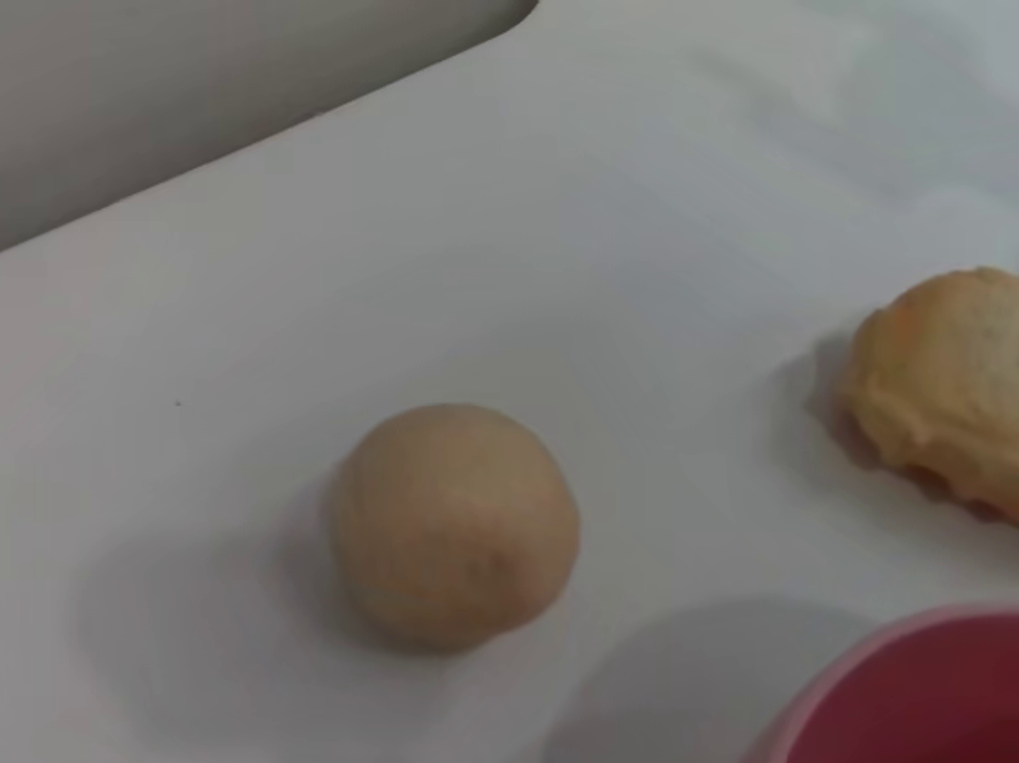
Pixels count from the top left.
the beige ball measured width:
0.06m.
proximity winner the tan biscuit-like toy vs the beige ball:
The beige ball.
